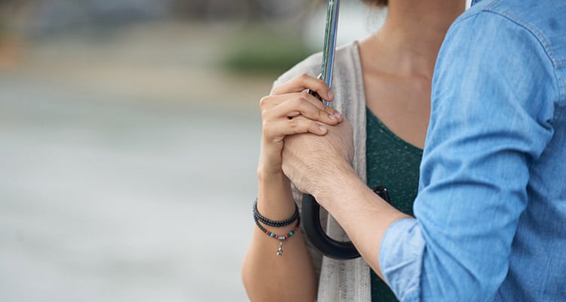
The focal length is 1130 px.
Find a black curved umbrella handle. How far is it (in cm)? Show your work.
Position in the image: (319, 231)
Endpoints: (303, 227), (388, 201)
Size in the image = sqrt((388 - 303)^2 + (227 - 201)^2) = 89 px
True size ≈ 12.3 cm
Distance = focal length * true size / size in the image = 1130 * 12.3 / 89 = 156.2 cm
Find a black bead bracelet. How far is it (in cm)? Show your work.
Position in the image: (275, 222)
Endpoints: (253, 215), (295, 220)
Size in the image = sqrt((295 - 253)^2 + (220 - 215)^2) = 42 px
True size ≈ 6.1 cm
Distance = focal length * true size / size in the image = 1130 * 6.1 / 42 = 164.1 cm
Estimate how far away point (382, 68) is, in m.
1.807
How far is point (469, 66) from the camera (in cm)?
119.7
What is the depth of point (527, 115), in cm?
118.1
